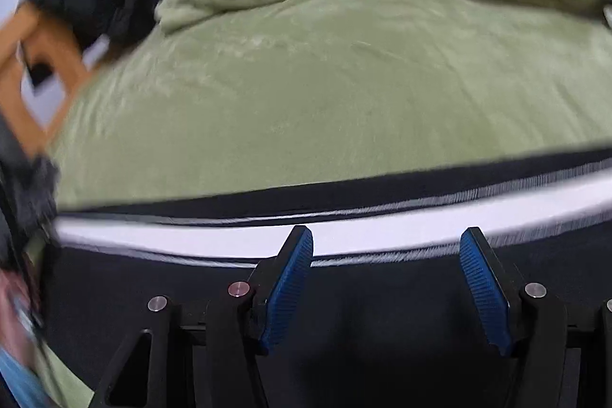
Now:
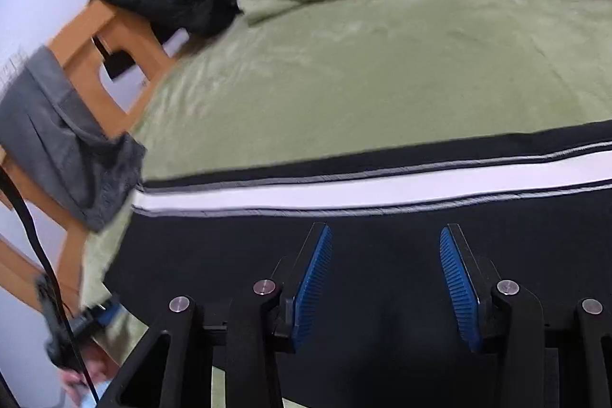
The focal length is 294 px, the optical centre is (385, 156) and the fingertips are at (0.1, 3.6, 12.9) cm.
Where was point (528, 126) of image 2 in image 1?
[428, 156]
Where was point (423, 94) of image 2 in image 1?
[314, 119]
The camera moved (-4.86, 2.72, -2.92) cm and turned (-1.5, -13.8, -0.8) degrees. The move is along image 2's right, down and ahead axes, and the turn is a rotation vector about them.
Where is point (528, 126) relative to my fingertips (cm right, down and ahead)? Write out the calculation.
In image 1: (428, 156)
Lens distortion: too large to triangulate
Depth by eye ≈ 29.5 cm
Right of the camera ≈ 15.6 cm
Down from the camera ≈ -3.3 cm
Offset = (right, down, depth) − fingertips = (15.6, -3.3, 29.5) − (0.1, 3.6, 12.9) = (15.5, -6.9, 16.6) cm
Is that point where the fingertips would close? no
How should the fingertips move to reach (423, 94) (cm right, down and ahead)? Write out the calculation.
In image 1: (314, 119)
Lens distortion: too large to triangulate
Depth by eye ≈ 36.4 cm
Right of the camera ≈ 4.8 cm
Down from the camera ≈ -7.8 cm
Offset = (right, down, depth) − fingertips = (4.8, -7.8, 36.4) − (0.1, 3.6, 12.9) = (4.7, -11.4, 23.5) cm
Is that point where the fingertips would close? no
